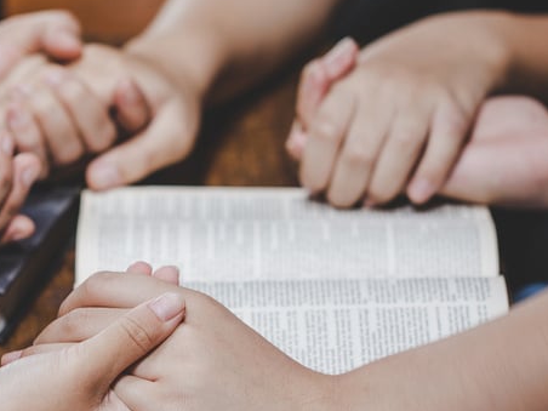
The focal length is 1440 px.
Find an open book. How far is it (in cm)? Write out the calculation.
Pixel: (306, 262)
Endpoints: (80, 224), (503, 296)
Size in the image = sqrt((503 - 80)^2 + (296 - 224)^2) = 429 px
Physical size ≈ 21.6 cm
Distance from the camera = focal length * physical size / size in the image = 1440 * 21.6 / 429 = 72.5 cm
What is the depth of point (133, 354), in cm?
62.1
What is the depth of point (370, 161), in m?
0.767
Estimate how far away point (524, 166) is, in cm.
78.8
